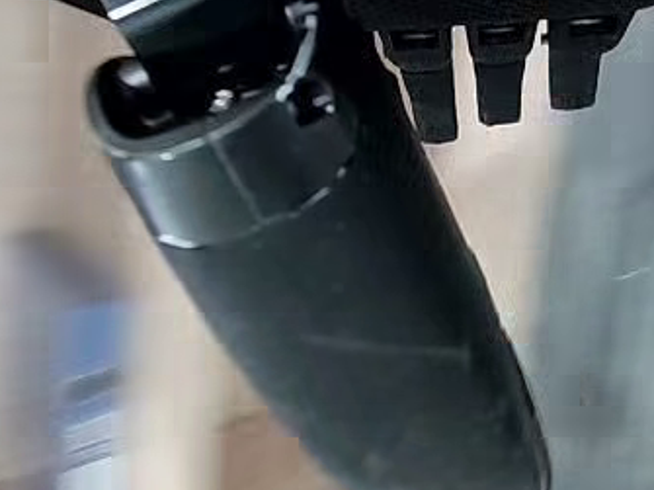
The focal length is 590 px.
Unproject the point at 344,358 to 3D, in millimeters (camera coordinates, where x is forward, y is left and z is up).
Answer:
(86, -3, -16)

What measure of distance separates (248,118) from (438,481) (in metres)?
0.075

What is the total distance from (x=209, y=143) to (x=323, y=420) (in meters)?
0.049

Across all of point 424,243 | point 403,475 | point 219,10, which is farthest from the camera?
point 403,475

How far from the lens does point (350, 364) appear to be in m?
0.087

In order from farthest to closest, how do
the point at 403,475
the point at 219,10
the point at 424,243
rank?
the point at 403,475
the point at 424,243
the point at 219,10

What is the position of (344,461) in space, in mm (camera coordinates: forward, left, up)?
(100, -3, -34)

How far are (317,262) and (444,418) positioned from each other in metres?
0.039

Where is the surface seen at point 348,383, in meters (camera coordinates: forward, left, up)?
(0.089, -0.003, -0.020)

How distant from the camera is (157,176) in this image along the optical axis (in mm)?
67

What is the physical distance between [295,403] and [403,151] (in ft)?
0.134

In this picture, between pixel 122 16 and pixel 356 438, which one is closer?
pixel 122 16

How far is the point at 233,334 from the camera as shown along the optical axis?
85 millimetres

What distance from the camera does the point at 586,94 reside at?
137 mm

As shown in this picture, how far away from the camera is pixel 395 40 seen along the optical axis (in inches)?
3.97

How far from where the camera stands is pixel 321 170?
69mm

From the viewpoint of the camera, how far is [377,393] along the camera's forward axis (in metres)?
0.091

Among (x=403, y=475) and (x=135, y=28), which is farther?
(x=403, y=475)

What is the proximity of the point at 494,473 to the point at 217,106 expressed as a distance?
0.274ft

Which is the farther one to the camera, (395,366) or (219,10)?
(395,366)

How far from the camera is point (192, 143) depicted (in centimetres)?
6.5

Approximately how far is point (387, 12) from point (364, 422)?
60 millimetres

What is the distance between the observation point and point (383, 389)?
0.090m
